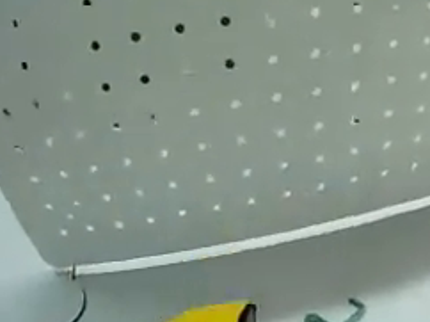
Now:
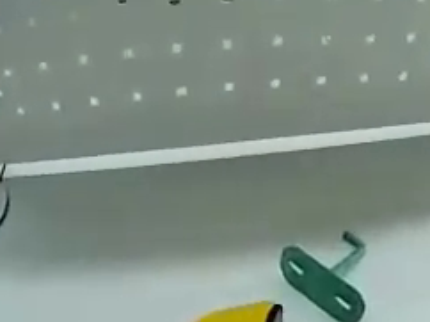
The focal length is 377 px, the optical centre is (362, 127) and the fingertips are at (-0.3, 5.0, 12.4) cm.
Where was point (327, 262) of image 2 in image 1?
out of view
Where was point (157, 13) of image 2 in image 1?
[182, 121]
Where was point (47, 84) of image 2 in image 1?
[97, 180]
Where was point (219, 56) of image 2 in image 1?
[236, 149]
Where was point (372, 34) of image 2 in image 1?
[354, 116]
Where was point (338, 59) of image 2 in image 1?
[331, 140]
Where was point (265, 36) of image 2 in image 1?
[270, 130]
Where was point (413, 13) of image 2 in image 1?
[387, 93]
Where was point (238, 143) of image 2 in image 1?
[263, 237]
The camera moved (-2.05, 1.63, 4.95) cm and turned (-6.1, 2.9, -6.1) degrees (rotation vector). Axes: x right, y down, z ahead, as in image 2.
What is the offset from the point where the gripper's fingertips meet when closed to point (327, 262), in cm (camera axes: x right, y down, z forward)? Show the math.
Same point in image 1: out of view, so can't triangulate
Estimated depth ≈ 17.4 cm
Right of the camera ≈ -1.7 cm
Down from the camera ≈ 6.6 cm
Offset = (right, down, depth) - fingertips = (-1.7, 6.6, 17.4) - (-0.3, 5.0, 12.4) = (-1.4, 1.6, 5.0) cm
Between the fingers? no
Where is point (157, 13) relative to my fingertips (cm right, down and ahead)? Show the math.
Same point in image 1: (182, 121)
Lens distortion: too large to triangulate
Estimated depth ≈ 15.3 cm
Right of the camera ≈ -9.7 cm
Down from the camera ≈ -5.4 cm
Offset = (right, down, depth) - fingertips = (-9.7, -5.4, 15.3) - (-0.3, 5.0, 12.4) = (-9.4, -10.4, 2.9) cm
Between the fingers? no
